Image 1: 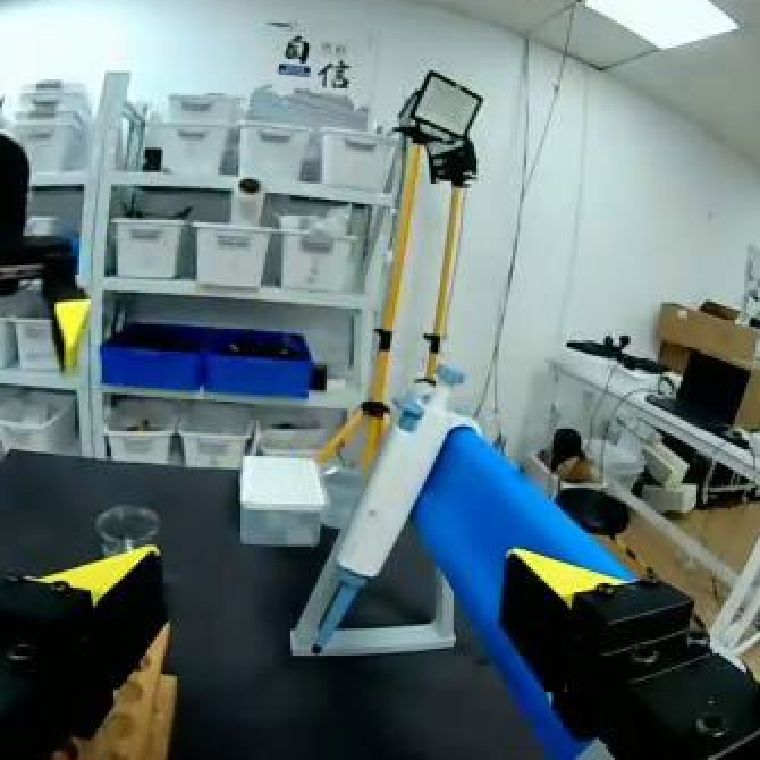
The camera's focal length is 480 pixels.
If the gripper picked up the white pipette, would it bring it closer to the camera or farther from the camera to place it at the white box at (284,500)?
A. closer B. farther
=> B.
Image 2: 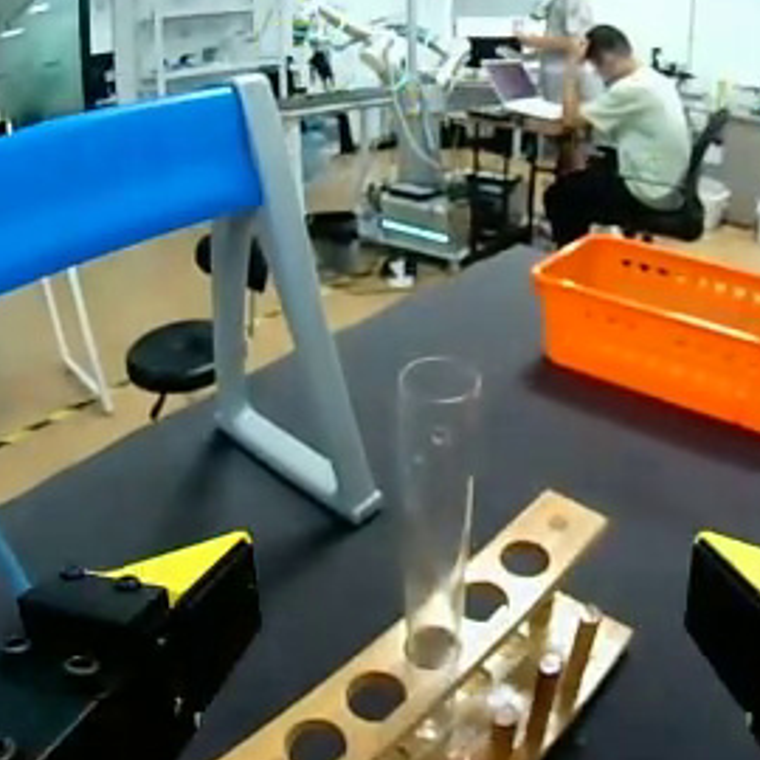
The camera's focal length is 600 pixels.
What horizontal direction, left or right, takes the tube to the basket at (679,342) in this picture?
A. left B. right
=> B.
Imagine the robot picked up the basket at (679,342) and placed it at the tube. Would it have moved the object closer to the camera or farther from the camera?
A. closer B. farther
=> A.
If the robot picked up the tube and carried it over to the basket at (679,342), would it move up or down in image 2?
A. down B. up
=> B.
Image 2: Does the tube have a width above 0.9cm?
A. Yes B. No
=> A.
